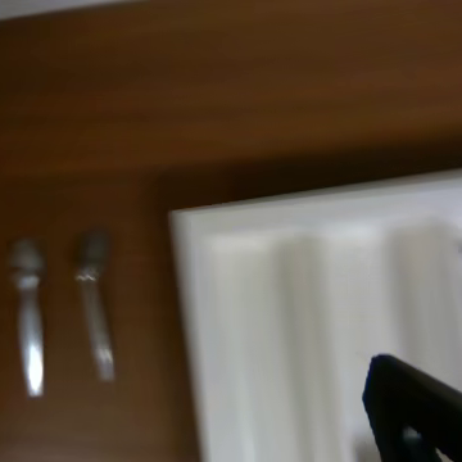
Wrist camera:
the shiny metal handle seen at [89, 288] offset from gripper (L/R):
7.1cm to the left
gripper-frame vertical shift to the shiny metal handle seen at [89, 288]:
13.0cm down
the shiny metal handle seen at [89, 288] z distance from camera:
36.1cm
